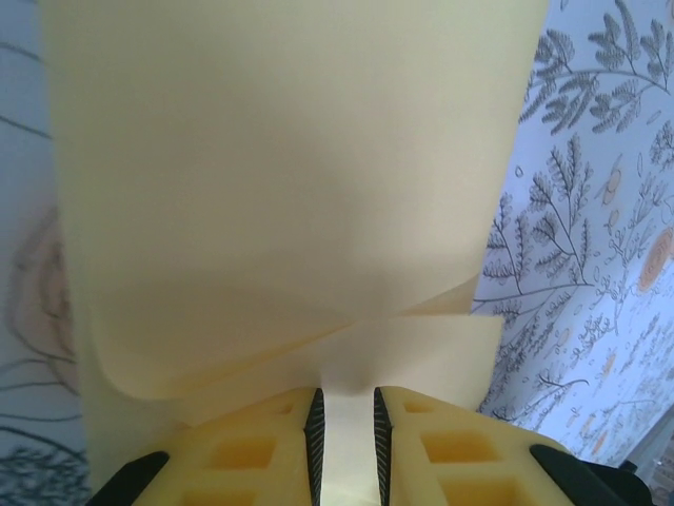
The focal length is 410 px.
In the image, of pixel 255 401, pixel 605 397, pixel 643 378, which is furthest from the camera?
pixel 643 378

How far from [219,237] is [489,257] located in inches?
3.22

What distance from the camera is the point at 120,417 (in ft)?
0.22

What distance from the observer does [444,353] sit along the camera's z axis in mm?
122

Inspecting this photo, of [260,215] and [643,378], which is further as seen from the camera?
[643,378]

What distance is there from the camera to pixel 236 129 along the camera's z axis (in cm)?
6.2

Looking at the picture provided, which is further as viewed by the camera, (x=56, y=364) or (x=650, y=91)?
(x=650, y=91)

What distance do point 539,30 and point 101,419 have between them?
0.398ft

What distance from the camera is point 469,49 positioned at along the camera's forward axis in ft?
0.28

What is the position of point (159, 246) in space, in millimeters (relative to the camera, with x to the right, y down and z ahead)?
(-27, -1, 61)

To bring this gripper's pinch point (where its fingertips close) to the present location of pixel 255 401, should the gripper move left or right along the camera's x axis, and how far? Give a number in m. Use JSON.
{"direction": "left", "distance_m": 0.019}

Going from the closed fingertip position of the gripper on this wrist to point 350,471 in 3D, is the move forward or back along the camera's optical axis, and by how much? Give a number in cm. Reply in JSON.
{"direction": "forward", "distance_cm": 2.0}

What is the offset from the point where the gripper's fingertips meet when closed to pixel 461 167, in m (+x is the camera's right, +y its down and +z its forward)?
(0.027, -0.055, 0.003)

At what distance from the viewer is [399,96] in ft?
0.26

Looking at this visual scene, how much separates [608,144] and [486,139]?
0.236 feet

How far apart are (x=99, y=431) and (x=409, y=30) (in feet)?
0.28

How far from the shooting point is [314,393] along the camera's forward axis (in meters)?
0.08

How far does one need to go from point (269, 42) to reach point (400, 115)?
0.03 metres

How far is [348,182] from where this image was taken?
0.08 metres

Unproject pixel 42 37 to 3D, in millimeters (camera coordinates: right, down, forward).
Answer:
(-33, -24, 45)

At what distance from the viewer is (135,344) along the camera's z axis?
2.52 inches

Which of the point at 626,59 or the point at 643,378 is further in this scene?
the point at 643,378

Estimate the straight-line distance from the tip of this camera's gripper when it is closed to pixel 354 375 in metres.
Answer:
0.008

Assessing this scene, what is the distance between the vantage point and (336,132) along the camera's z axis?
0.238ft

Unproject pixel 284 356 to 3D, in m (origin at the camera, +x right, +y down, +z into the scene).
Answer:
(-0.011, 0.021, 0.084)

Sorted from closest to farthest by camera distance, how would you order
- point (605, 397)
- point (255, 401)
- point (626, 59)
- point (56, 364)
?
point (56, 364) < point (255, 401) < point (626, 59) < point (605, 397)

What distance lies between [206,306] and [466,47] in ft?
0.24
